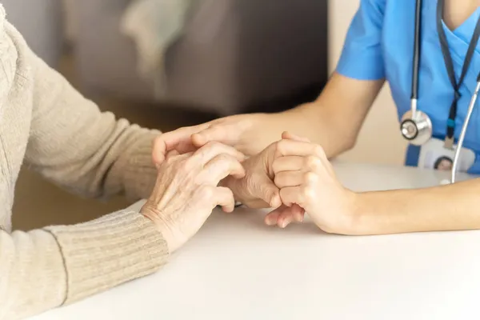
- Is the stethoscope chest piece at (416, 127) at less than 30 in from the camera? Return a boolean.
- False
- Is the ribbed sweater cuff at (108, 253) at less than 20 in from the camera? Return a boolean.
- False
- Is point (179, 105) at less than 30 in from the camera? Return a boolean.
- False
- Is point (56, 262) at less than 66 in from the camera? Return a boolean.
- True
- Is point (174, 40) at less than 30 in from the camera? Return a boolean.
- False
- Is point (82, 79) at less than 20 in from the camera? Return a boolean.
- False
